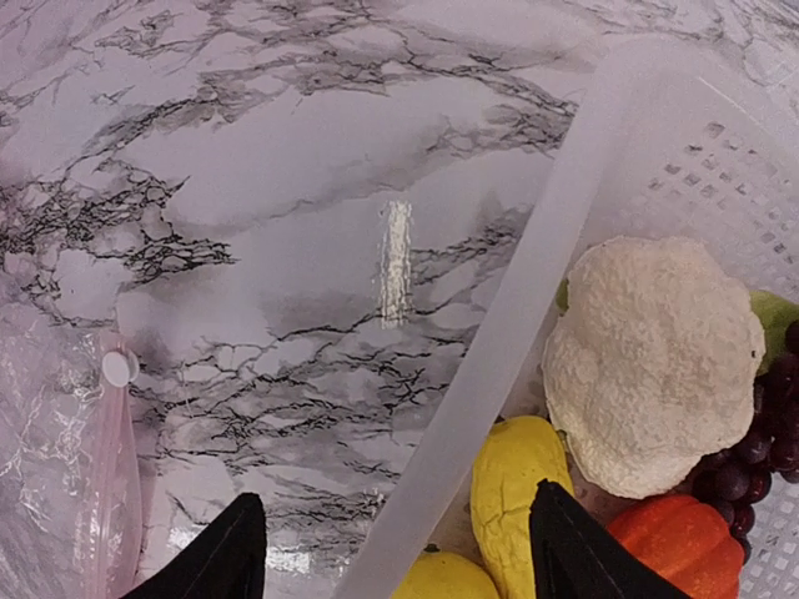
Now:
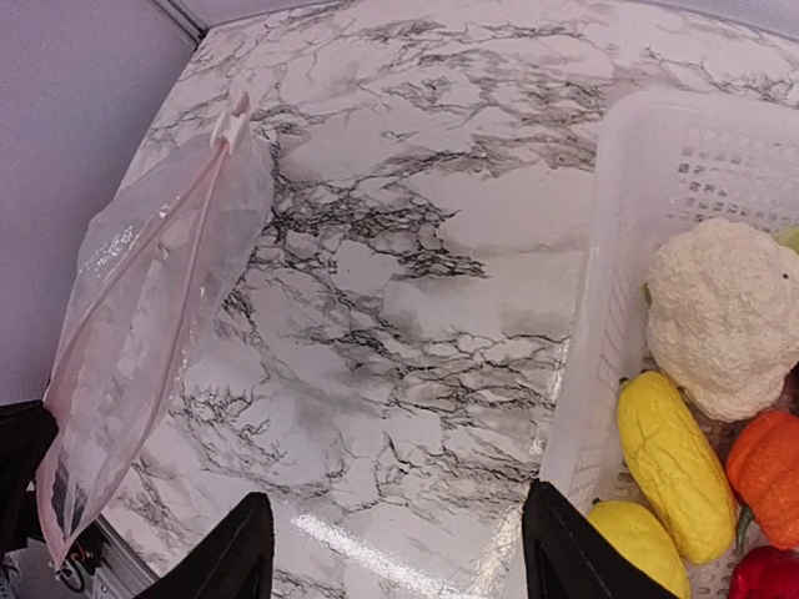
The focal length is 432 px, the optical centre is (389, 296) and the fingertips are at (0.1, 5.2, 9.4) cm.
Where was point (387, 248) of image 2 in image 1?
[109, 250]
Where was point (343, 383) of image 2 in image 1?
[103, 440]
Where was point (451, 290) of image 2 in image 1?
[193, 289]
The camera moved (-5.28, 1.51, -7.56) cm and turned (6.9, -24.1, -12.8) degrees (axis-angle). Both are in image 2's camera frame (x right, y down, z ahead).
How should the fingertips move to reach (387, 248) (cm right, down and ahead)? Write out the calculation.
Same point in image 1: (109, 250)
Lens distortion: too large to triangulate
Estimated depth: about 33.6 cm
Right of the camera = (x - centre x) * depth / focal length = (387 - 389) * 33.6 / 432 = -0.2 cm
Down from the camera = (y - centre y) * depth / focal length = (248 - 296) * 33.6 / 432 = -3.7 cm
From the fingertips = (right, down, depth) - fingertips = (-0.2, -3.7, 33.6) - (0.1, 5.2, 9.4) = (-0.3, -8.9, 24.2) cm
If I closed now, would that point be between the fingertips? no
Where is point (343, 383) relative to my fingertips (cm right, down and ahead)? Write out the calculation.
Same point in image 1: (103, 440)
Lens distortion: too large to triangulate
Estimated depth: about 31.9 cm
Right of the camera: about -3.4 cm
Down from the camera: about 6.6 cm
From the fingertips = (right, down, depth) - fingertips = (-3.4, 6.6, 31.9) - (0.1, 5.2, 9.4) = (-3.5, 1.4, 22.5) cm
If I closed now, would that point be between the fingertips? no
